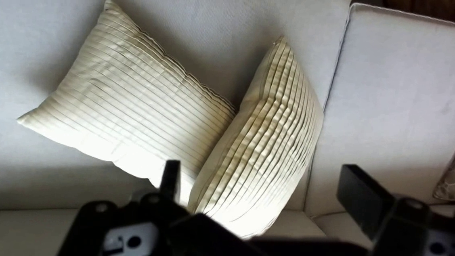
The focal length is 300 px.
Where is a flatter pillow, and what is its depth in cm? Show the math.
Pixel: (131, 110)
Edges: (103, 159), (176, 61)
Span in the image = √((176 − 103)² + (159 − 61)²) = 122 px
Real span ≈ 24.5 cm
Distance = focal length × real span / span in the image = 300 × 24.5 / 122 = 60.2 cm
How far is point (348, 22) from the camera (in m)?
0.789
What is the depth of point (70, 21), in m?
0.613
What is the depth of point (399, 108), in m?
0.900
